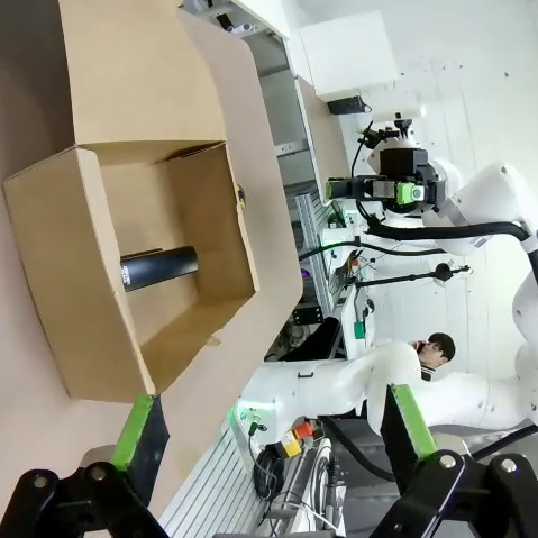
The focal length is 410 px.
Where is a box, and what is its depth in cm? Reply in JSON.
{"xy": [99, 315], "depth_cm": 26.3}
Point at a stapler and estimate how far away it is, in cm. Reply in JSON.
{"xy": [160, 267], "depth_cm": 36.7}
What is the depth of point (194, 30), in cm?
57.6
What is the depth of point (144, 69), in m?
0.298
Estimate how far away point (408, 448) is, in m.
0.106
